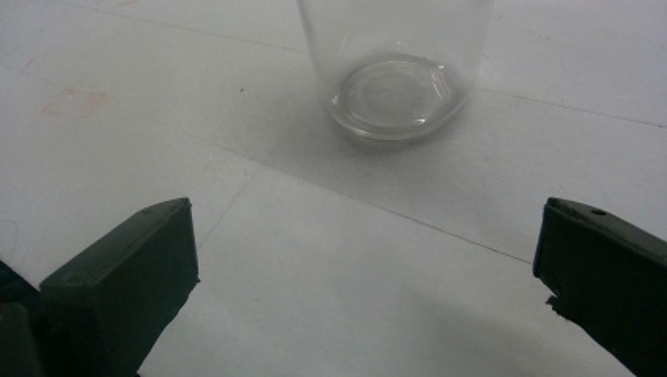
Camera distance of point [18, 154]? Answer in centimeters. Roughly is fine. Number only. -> 23
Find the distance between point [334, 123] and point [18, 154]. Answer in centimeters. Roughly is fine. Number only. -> 21
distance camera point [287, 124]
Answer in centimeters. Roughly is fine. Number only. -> 20
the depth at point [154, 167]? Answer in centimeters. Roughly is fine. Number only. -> 20
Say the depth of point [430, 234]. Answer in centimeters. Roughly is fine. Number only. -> 15
